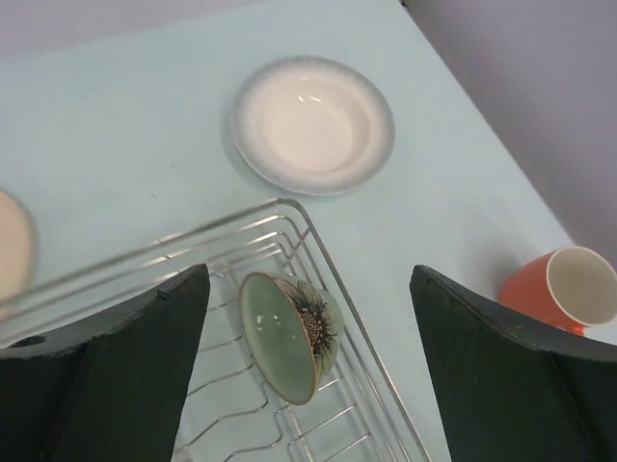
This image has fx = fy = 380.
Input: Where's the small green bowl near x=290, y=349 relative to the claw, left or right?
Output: left
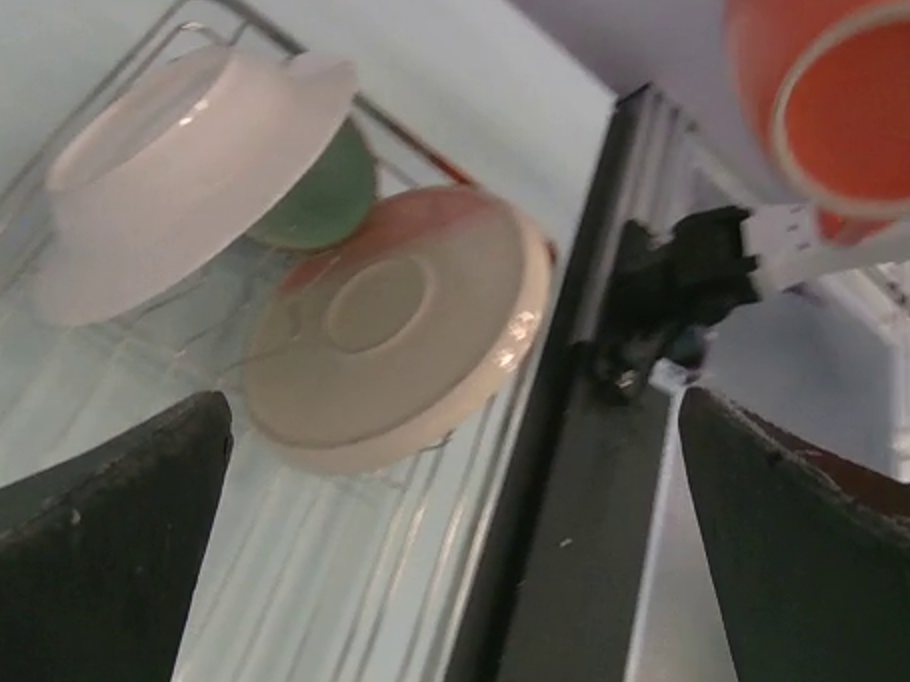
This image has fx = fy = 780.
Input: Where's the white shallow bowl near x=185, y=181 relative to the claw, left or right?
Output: left
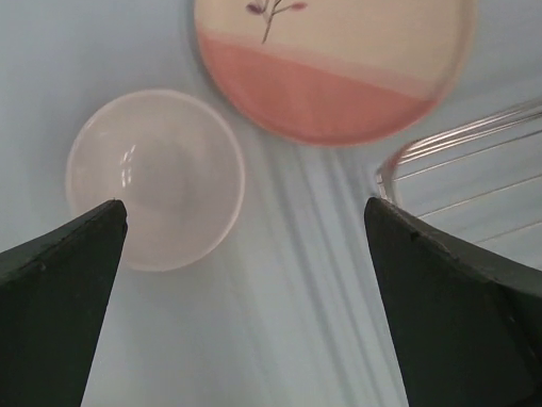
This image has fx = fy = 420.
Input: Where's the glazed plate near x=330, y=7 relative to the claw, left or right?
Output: right
